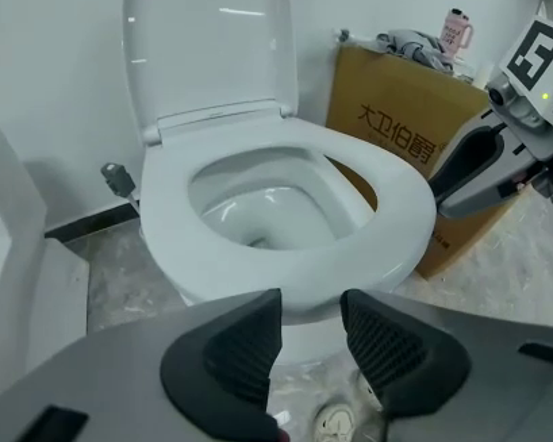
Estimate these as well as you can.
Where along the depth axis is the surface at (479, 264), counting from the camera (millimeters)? Approx. 670 millimeters.
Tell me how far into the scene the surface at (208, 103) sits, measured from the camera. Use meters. Approx. 0.442 meters.
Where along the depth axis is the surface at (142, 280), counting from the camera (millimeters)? Approx. 718 millimeters.
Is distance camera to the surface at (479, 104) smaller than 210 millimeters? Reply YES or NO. NO.
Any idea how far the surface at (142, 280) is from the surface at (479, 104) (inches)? Approx. 46.7 inches.
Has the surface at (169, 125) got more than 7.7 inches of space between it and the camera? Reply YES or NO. YES.
